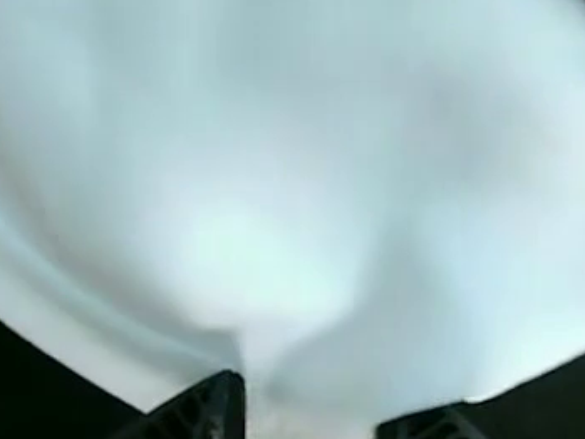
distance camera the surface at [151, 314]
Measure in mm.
Around 142 mm.
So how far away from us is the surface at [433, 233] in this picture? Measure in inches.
About 5.1 in from the camera.
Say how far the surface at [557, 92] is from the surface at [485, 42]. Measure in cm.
It's about 1.3 cm.
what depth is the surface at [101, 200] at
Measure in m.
0.132 m.
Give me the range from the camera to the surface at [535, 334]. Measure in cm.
Its depth is about 13.5 cm.
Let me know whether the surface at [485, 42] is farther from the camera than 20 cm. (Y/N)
N.
